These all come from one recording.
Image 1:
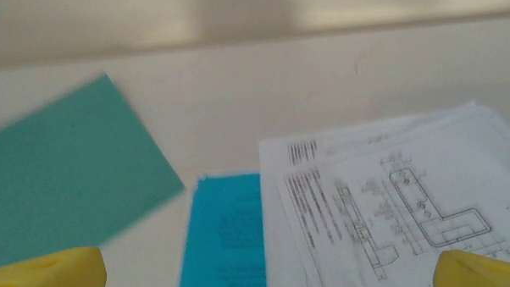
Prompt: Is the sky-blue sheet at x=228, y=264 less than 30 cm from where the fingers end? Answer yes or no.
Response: yes

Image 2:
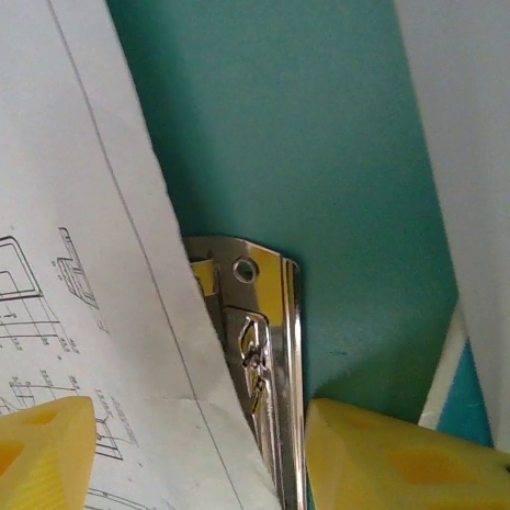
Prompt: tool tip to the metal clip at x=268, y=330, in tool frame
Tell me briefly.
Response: 1.4 cm to the right, 2.1 cm up and 0.3 cm forward to get there.

